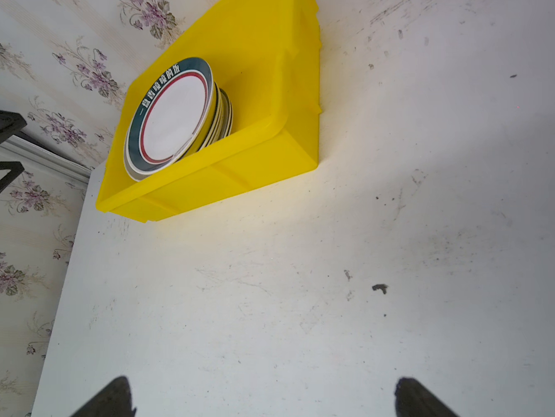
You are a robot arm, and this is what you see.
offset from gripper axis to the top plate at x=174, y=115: left 13.0 centimetres / up 4.5 centimetres
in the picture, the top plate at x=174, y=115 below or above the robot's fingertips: above
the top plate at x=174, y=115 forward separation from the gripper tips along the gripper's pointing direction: 40.6 centimetres
